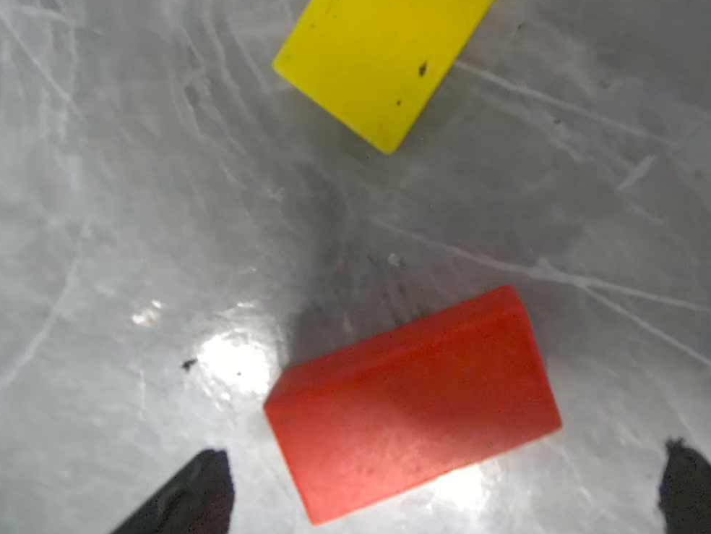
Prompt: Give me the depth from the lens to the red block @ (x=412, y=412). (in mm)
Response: 108 millimeters

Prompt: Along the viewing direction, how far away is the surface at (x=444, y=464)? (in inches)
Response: 4.3 inches

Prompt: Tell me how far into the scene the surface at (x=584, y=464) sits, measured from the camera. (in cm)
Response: 12.4 centimeters

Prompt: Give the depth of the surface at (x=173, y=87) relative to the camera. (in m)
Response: 0.111 meters

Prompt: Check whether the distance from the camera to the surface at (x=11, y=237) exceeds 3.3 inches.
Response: Yes

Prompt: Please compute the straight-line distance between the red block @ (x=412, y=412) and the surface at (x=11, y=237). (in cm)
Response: 9.8 centimeters

